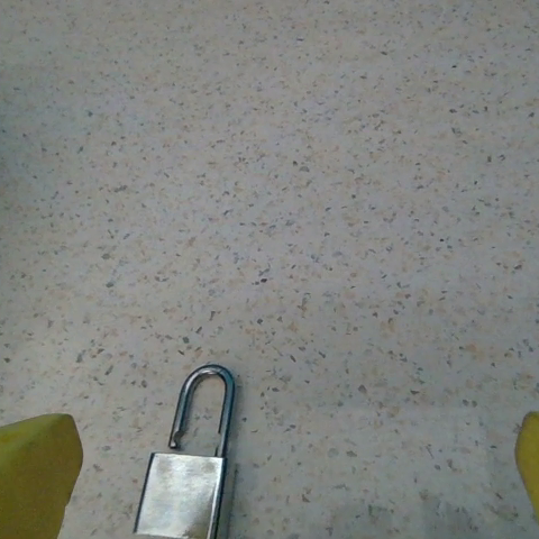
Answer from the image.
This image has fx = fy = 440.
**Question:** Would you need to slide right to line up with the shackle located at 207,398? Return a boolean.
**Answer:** False

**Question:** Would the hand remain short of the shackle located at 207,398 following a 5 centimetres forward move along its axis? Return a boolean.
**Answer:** True

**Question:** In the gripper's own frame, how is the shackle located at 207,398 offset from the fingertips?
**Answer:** Left 3.5 centimetres, down 5.1 centimetres and forward 6.8 centimetres

